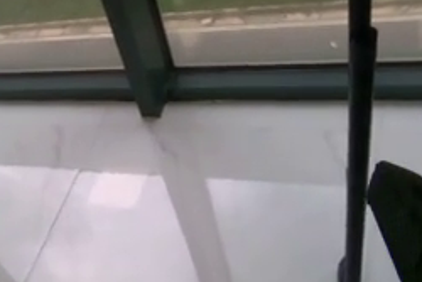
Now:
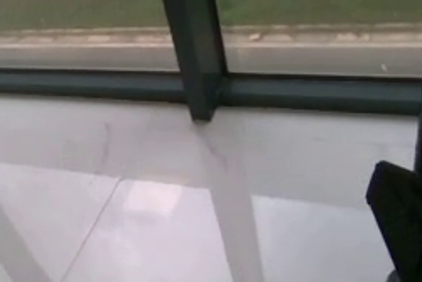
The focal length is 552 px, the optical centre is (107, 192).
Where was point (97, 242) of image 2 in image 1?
[56, 246]
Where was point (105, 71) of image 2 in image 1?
[53, 70]
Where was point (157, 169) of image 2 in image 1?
[112, 167]
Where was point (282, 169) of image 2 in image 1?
[235, 159]
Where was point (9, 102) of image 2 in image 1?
out of view
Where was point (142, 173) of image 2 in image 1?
[97, 172]
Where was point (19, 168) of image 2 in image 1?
out of view
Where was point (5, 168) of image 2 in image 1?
out of view
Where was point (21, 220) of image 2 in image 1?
out of view
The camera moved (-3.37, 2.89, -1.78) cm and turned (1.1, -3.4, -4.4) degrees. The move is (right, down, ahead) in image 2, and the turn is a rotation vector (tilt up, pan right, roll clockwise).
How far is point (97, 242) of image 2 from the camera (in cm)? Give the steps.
Same point in image 1: (56, 246)
Lens distortion: small
Without the rotation = (56, 246) rotated by (-1.1, 3.4, 4.4) degrees = (84, 254)
Shift in x = 84 − 97 = -13 px
Pixels from centre = 84 − 107 = -23 px
Depth = (focal length × move right − pixels from centre × move ahead) / shift = (552 × (-3.37) − (-23) × (-1.78)) / (-13) = (-1860.24 − 40.94) / (-13) = -1901.18 / (-13) = 146.2 cm
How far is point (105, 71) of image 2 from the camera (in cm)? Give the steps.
Same point in image 1: (53, 70)
Lens distortion: small
Without the rotation = (53, 70) rotated by (-1.1, 3.4, 4.4) degrees = (95, 79)
Shift in x = 95 − 105 = -10 px
Pixels from centre = 95 − 107 = -12 px
Depth = (focal length × move right − pixels from centre × move ahead) / shift = (552 × (-3.37) − (-12) × (-1.78)) / (-10) = (-1860.24 − 21.36) / (-10) = -1881.6 / (-10) = 188.2 cm
